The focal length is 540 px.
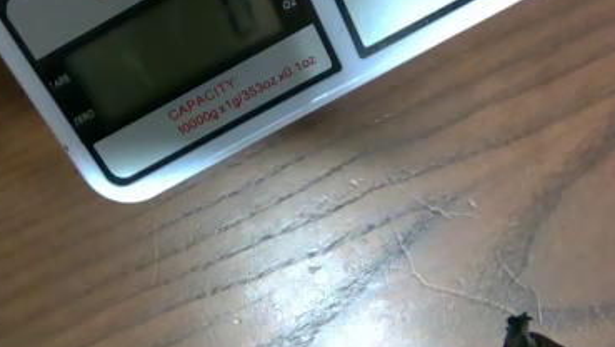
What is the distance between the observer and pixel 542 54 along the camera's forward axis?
0.17m

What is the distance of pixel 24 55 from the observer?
4.91 inches

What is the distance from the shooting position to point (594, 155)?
17.7cm

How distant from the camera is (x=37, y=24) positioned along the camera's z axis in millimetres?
123

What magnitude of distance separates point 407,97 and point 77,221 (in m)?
0.11

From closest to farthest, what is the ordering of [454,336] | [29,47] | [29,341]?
[29,47]
[29,341]
[454,336]

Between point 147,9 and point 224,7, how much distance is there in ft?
0.06

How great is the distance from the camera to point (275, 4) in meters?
0.13

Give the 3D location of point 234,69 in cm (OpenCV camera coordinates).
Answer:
(-1.9, -2.6, 13.7)

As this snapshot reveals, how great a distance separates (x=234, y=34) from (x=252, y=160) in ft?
0.14

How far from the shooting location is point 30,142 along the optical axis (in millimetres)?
150

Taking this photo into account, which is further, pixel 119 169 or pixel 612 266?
pixel 612 266

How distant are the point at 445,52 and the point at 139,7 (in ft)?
0.29

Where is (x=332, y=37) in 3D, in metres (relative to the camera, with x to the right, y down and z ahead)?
(0.006, -0.035, 0.140)

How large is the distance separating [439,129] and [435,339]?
0.07 meters

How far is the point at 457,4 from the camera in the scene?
0.472 ft

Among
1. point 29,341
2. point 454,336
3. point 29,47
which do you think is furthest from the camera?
point 454,336

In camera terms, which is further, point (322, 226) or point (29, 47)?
point (322, 226)

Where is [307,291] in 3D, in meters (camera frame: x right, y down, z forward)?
(0.000, 0.037, 0.174)

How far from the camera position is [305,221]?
0.17 metres

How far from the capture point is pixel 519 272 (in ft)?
0.60

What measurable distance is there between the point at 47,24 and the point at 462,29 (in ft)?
0.35

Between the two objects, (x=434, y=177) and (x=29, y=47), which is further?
(x=434, y=177)
